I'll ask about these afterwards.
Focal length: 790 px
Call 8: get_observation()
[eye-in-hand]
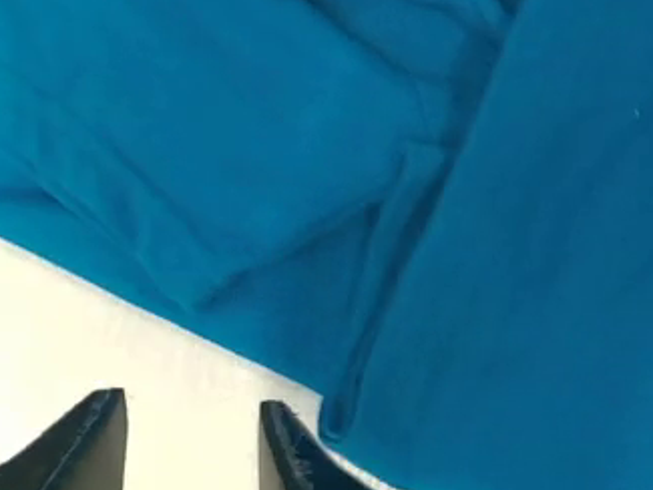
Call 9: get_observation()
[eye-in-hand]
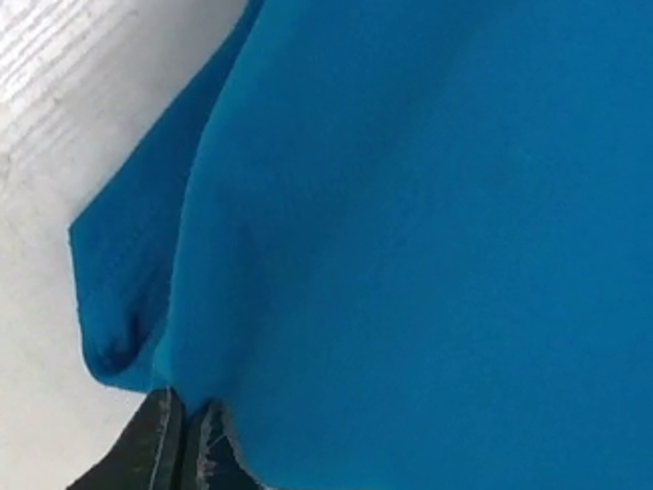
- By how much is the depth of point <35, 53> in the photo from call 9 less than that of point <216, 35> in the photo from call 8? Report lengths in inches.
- 1.3 inches
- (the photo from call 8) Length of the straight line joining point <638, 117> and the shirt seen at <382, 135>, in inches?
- 2.4 inches
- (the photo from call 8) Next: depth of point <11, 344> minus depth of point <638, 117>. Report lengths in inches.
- 2.1 inches
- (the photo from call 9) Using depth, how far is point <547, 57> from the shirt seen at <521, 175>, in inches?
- 1.1 inches
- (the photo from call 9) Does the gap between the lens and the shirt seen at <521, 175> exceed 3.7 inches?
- Yes
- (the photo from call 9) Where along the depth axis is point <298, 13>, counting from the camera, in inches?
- 7.4 inches
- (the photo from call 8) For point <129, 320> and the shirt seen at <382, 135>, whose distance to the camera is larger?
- Point <129, 320>
